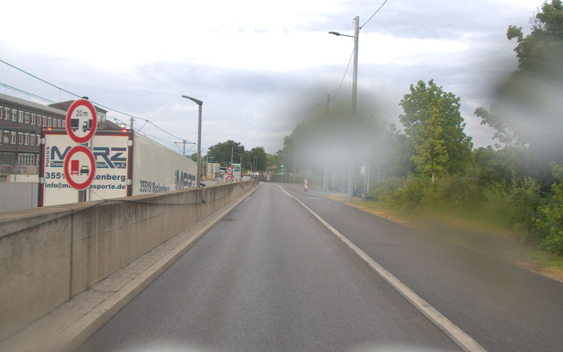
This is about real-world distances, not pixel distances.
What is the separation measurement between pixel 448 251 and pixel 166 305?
6.63 m

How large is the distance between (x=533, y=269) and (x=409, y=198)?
50.7 feet

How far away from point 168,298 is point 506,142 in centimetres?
2351

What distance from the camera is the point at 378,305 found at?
21.7 ft

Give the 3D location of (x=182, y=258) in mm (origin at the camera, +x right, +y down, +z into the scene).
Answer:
(-1836, 1443, 10067)

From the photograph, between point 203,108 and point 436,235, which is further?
point 203,108

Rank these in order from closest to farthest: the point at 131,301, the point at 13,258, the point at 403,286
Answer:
the point at 13,258 → the point at 131,301 → the point at 403,286

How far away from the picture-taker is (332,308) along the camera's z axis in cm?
644

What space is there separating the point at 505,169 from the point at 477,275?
16.7 meters

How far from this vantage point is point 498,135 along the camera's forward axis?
26859mm

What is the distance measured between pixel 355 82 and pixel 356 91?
0.53 metres

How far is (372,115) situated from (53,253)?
1327 inches

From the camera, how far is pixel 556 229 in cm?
1139

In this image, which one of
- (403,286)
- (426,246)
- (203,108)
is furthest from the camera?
(203,108)

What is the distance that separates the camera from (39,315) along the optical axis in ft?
17.1

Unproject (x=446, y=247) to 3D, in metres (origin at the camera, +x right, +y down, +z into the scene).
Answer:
(3.61, 1.49, 11.88)

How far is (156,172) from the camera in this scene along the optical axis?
1824 centimetres

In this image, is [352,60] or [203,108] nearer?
[203,108]

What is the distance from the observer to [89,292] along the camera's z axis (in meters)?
6.63

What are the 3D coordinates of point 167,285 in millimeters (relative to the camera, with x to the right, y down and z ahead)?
(-1592, 1448, 7587)

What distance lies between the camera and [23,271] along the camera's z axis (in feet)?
15.6

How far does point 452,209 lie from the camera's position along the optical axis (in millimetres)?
21465

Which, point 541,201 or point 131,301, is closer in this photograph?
point 131,301
